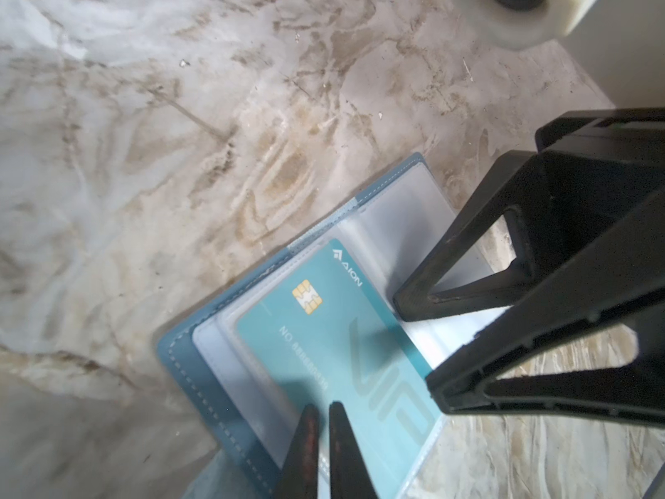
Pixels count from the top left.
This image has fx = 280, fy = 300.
<question>Can you tell how far the spot at pixel [498, 194] is from the camera? Roughly is fine.</question>
<answer>Around 11 centimeters.</answer>
<question>Depth reading at the teal card at [331, 345]? Roughly is fine.</question>
<answer>Around 11 centimeters.</answer>
<question>Depth reading at the spot at pixel [84, 298]? Roughly is fine.</question>
<answer>Around 9 centimeters.</answer>
<question>Depth-wise, which is further back, the spot at pixel [113, 371] or the spot at pixel [557, 224]?</question>
<answer>The spot at pixel [557, 224].</answer>
<question>camera to the spot at pixel [27, 118] distance pls
Roughly is fine.</question>
<answer>Around 9 centimeters.</answer>
<question>how far is it the spot at pixel [70, 324] to the teal card at [331, 345]
Roughly is fine.</question>
<answer>Around 8 centimeters.</answer>
<question>Need depth of the spot at pixel [70, 324] from the camera. Roughly is fine.</question>
<answer>Around 8 centimeters.</answer>
